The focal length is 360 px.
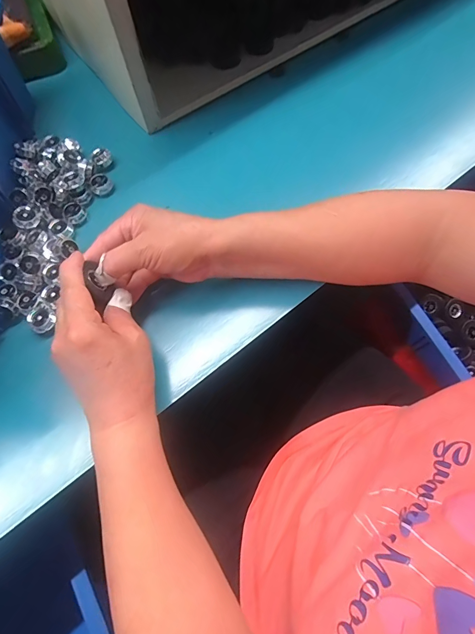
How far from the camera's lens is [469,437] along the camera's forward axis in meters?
0.24

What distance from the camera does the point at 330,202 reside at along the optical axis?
0.30 meters

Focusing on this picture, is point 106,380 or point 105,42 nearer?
point 106,380

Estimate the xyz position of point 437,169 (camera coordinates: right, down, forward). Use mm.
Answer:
(716, -527, 1271)

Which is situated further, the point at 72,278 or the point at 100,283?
the point at 100,283

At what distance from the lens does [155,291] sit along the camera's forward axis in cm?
35.7

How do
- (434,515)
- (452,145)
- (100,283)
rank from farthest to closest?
(452,145)
(100,283)
(434,515)

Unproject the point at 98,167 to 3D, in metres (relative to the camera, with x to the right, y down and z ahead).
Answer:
(-0.168, -0.181, 0.430)

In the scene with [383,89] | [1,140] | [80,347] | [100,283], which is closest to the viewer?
[80,347]

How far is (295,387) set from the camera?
0.56 meters

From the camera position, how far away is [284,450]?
43.0 centimetres

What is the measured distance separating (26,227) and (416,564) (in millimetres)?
436

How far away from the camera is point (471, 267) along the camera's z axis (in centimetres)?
28.2

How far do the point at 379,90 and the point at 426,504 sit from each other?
89.9cm

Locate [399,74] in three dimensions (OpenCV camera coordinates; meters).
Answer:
(0.353, -0.526, 0.773)

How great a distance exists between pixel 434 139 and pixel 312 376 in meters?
0.96

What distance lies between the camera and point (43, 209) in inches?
15.28

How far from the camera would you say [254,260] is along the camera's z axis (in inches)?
12.30

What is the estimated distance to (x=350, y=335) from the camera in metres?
0.59

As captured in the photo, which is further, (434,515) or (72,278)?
(72,278)

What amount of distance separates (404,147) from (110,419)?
1.21m

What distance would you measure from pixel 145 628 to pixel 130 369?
160 mm

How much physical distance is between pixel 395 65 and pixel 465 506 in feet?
2.78
